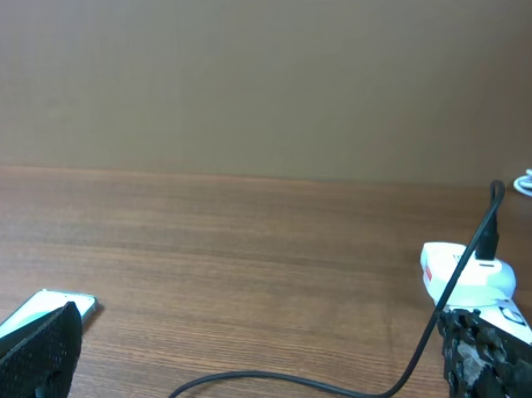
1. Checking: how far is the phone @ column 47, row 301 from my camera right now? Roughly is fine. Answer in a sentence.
The z-distance from the camera to the phone @ column 47, row 301 is 0.36 m.
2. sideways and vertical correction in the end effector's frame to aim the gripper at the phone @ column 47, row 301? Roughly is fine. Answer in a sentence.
The in-plane displacement from the gripper axis to the phone @ column 47, row 301 amounts to 0.21 m to the left and 0.18 m down.
